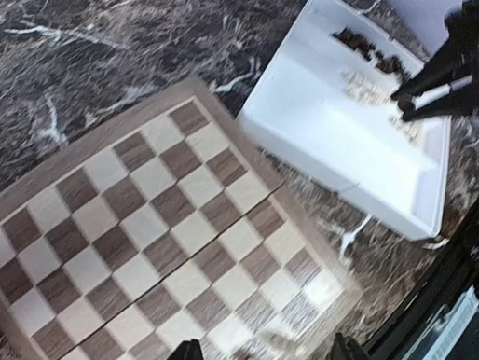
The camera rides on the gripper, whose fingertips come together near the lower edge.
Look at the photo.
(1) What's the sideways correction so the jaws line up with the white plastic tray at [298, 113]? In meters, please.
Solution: right 0.04 meters
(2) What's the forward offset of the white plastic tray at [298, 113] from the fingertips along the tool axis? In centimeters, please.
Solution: 31 centimeters
